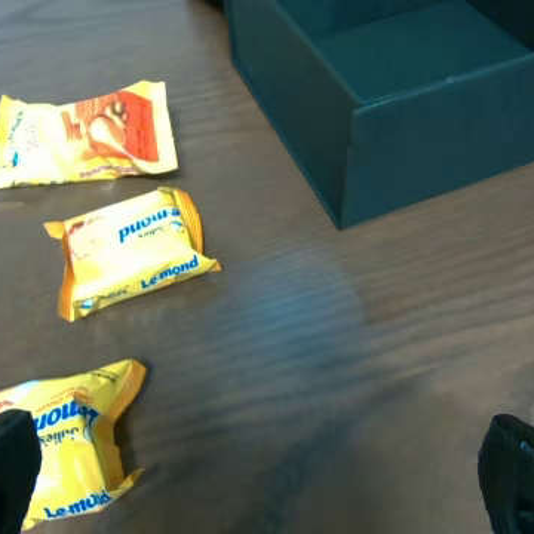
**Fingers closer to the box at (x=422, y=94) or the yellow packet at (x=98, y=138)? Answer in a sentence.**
Of the box and the yellow packet at (x=98, y=138), the fingertips are closer to the box.

